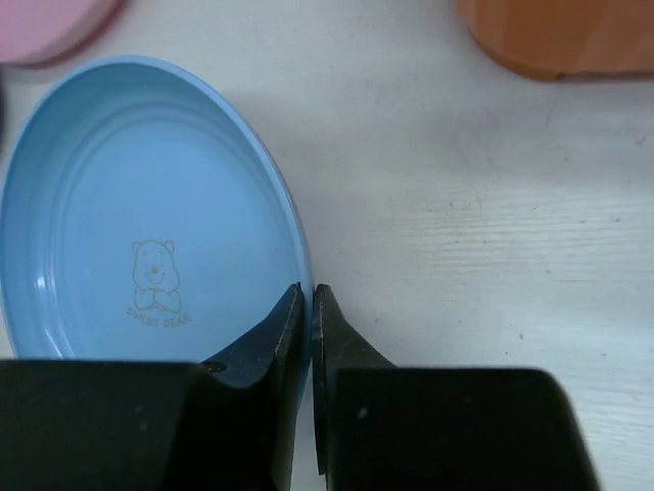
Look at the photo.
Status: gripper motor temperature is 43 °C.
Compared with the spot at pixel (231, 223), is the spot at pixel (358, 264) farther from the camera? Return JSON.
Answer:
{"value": true}
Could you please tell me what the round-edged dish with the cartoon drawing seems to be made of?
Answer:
Smooth, shiny plastic
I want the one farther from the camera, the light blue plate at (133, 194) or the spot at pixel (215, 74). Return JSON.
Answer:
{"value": "spot at pixel (215, 74)"}
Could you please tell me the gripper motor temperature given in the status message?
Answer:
43 °C
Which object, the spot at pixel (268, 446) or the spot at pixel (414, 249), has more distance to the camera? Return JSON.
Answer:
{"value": "spot at pixel (414, 249)"}
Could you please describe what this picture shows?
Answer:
A dark two-fingered gripper is at the rim of a light blue plate with a cartoon bear on it, on a pale, wood-grained surface with parts of a pink object and an orange object at the top.
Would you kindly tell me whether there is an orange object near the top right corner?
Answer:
Yes, there is.
